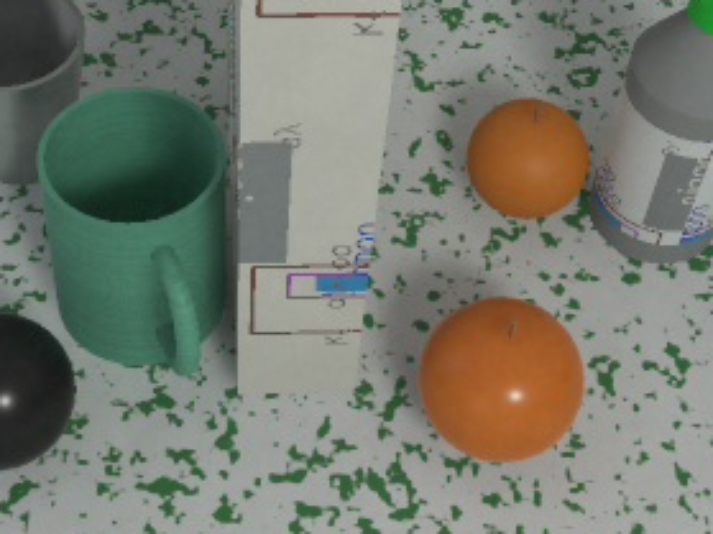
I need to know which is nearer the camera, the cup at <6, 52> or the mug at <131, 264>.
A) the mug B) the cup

A)

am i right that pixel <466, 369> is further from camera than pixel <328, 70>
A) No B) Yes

B)

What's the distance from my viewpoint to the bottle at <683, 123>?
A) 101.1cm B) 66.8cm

B)

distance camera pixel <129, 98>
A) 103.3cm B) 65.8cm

B)

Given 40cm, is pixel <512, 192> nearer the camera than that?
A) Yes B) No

B)

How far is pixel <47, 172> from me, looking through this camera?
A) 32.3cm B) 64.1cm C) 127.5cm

B)

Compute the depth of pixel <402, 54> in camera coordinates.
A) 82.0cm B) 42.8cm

A)

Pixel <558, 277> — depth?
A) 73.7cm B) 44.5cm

A)

